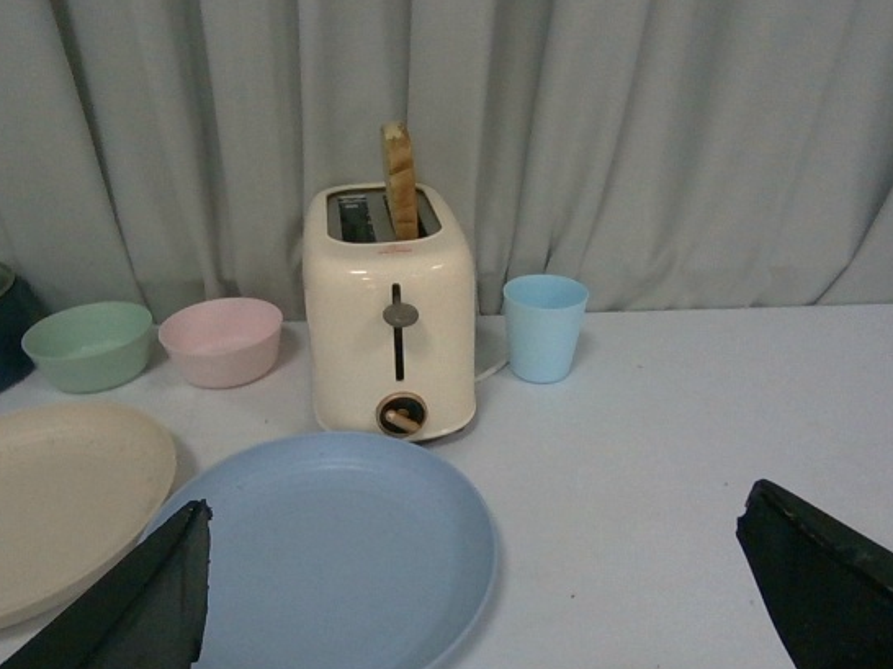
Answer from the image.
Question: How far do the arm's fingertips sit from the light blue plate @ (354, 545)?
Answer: 358 millimeters

